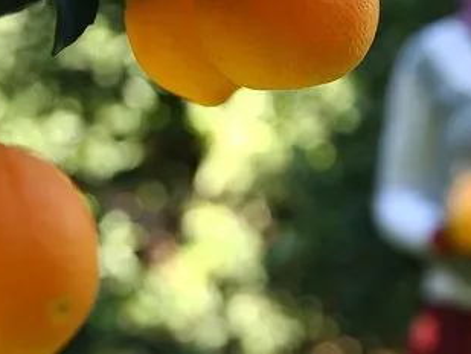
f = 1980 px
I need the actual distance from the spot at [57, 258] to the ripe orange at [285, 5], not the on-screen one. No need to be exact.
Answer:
Roughly 0.16 metres
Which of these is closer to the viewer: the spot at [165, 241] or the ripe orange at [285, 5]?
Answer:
The ripe orange at [285, 5]
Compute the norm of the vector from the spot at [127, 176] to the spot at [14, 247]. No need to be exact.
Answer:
Roughly 3.57 metres
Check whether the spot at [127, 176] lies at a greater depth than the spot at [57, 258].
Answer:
Yes
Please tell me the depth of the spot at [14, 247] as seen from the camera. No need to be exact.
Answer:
Roughly 0.73 metres
